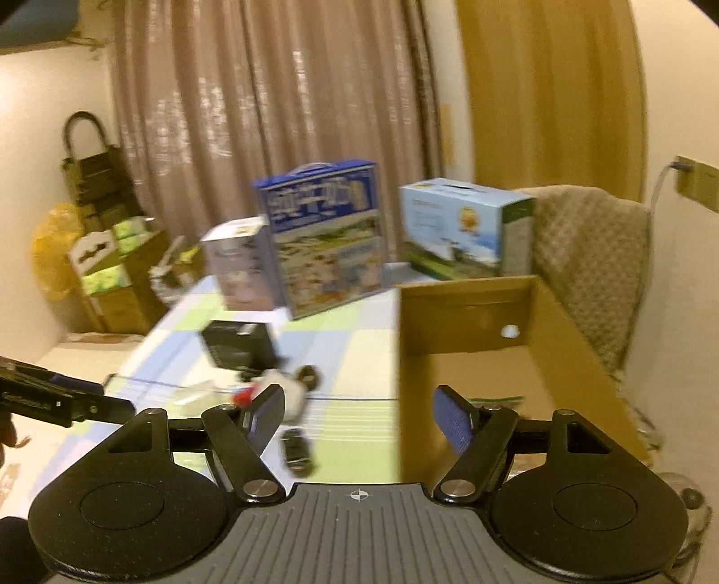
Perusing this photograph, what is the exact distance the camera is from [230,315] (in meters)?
0.733

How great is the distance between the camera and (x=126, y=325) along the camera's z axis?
124.2 centimetres

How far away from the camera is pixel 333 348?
58.7cm

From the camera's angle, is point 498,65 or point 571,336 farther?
point 498,65

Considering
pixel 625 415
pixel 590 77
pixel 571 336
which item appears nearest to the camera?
pixel 625 415

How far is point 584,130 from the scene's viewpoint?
58.2 cm

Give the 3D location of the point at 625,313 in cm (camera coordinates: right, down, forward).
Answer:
(73.5, 0.6, 71.0)

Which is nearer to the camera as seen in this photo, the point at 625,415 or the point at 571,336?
the point at 625,415

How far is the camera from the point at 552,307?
39.2 centimetres

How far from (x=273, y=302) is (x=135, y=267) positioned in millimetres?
898

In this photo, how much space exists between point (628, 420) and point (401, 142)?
1.464m

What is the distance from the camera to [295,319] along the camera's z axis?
68.1 centimetres

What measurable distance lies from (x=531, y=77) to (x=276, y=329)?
79.6cm

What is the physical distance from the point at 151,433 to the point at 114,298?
147.9 centimetres

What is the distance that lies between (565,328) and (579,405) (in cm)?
9.6

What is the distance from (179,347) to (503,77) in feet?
3.037

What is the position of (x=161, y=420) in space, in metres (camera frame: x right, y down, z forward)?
(-0.053, 0.029, 0.077)

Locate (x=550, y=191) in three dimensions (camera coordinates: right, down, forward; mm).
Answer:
(447, -278, 652)

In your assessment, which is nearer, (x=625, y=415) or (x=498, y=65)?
(x=625, y=415)

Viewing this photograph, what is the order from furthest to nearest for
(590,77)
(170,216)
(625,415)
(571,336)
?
(170,216) > (590,77) > (571,336) > (625,415)

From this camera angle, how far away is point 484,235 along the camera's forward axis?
568mm

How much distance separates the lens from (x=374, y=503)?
0.178 ft

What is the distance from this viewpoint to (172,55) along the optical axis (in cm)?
123.0
